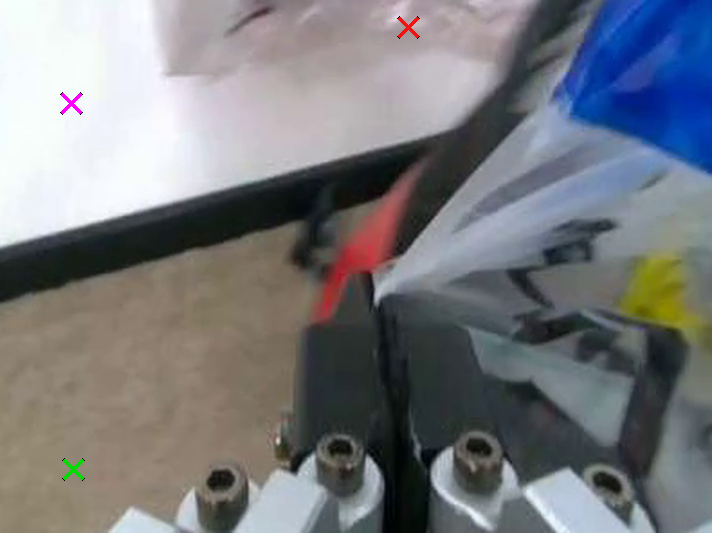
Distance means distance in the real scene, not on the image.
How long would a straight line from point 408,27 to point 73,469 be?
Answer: Around 386 millimeters, point to point.
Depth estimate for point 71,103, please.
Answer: About 443 millimeters.
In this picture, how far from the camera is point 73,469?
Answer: Around 479 millimeters.
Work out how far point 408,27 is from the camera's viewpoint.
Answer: About 454 millimeters from the camera.
